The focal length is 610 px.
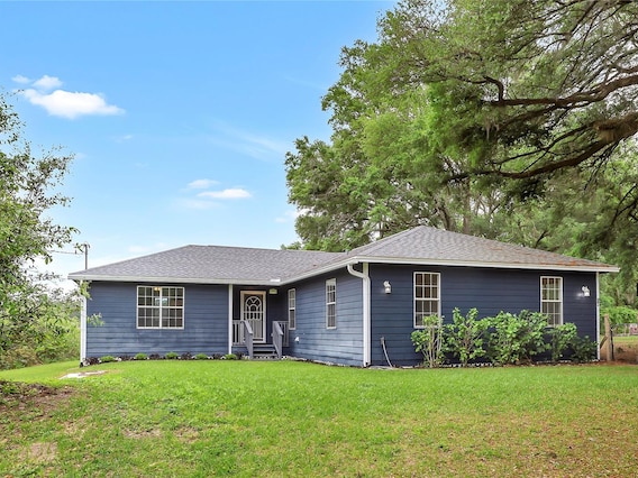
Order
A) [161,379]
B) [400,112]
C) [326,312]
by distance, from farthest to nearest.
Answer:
[400,112], [326,312], [161,379]

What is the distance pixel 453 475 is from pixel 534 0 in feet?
25.6

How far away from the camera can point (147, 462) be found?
647cm

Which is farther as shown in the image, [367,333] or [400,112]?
[400,112]

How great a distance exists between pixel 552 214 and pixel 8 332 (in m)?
13.5

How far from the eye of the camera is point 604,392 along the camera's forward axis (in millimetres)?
9281

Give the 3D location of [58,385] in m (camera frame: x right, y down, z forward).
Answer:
(-4.17, 2.35, 9.83)

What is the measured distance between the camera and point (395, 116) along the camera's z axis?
86.0ft

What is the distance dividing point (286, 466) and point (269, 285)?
43.6 feet

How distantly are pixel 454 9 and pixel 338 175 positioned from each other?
54.2 feet

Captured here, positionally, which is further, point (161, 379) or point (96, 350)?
point (96, 350)

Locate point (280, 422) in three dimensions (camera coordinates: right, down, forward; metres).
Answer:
(-0.48, 2.27, 7.56)

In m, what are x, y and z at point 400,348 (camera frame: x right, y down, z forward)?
(1.85, 2.49, 13.93)

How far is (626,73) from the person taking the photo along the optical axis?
11783 millimetres

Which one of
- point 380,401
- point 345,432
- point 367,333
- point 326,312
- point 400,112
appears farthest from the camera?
point 400,112

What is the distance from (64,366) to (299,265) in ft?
26.8

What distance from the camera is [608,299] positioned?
92.2 ft

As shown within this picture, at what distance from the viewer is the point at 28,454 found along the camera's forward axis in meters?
6.68

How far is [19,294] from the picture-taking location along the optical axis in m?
8.14

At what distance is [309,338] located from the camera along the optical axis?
1742cm

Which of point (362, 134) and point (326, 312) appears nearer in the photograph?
point (326, 312)

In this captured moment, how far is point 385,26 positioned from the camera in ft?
35.7

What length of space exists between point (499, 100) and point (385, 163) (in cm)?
1547
